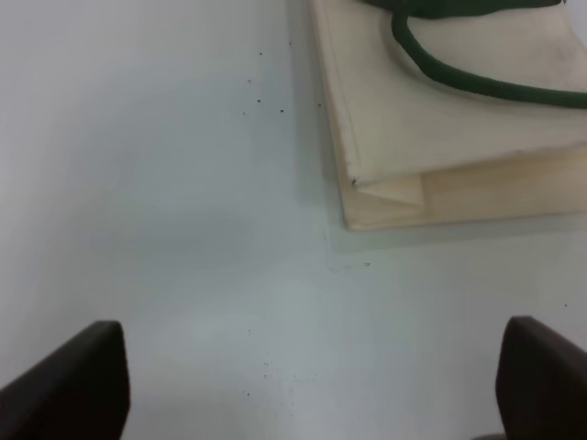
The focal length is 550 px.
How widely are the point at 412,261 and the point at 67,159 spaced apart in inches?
11.01

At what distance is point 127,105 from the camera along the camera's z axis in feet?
1.57

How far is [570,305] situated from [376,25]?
0.944ft

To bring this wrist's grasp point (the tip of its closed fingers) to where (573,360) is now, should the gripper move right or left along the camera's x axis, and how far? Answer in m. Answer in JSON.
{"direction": "right", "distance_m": 0.046}

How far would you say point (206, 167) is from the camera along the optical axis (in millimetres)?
443

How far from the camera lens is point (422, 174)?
40.0 centimetres

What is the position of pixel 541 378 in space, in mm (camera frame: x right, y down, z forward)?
(42, 27, 97)

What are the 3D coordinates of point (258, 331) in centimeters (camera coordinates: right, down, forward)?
(-2.7, 7.1, 36.7)

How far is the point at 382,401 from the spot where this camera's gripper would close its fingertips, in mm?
238

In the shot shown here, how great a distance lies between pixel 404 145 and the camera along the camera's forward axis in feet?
1.30

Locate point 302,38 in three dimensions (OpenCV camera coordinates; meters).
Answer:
(0.003, -0.175, 0.527)

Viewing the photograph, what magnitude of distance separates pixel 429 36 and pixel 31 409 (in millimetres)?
479

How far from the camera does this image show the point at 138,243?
1.322 feet

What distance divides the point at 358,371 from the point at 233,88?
0.27 metres

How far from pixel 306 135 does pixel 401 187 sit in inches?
4.32

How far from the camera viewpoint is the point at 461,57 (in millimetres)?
473

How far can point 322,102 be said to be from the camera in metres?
0.48

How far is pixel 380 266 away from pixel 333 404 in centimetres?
10.4

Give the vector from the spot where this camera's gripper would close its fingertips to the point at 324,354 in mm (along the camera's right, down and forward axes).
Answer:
(13, 54, 235)

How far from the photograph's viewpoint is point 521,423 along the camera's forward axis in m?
0.10

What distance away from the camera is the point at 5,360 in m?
0.35

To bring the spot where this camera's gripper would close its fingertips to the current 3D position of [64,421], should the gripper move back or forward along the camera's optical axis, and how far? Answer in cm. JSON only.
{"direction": "back", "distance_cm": 3.7}
